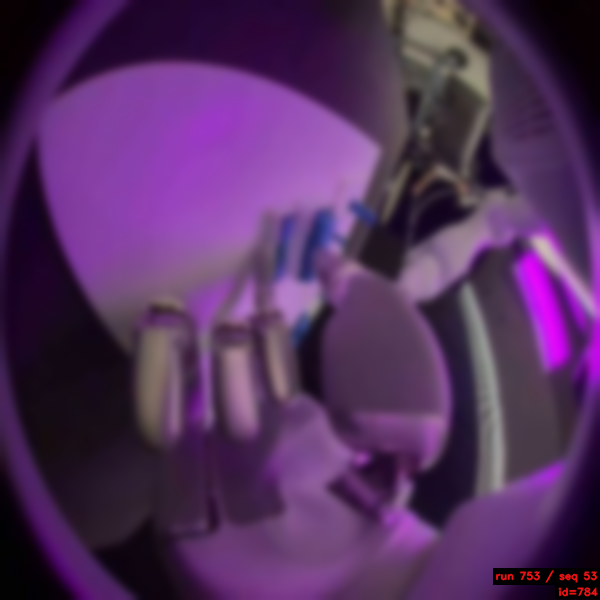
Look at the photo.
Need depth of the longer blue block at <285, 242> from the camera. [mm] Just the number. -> 126
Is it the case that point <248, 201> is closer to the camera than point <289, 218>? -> yes
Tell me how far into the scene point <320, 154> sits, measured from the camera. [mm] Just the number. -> 125
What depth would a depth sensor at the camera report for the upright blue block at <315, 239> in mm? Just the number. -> 144
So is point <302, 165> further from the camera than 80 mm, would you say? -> yes
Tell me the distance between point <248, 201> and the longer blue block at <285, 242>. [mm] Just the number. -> 40
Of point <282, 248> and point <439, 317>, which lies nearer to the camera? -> point <282, 248>
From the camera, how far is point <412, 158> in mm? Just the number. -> 568
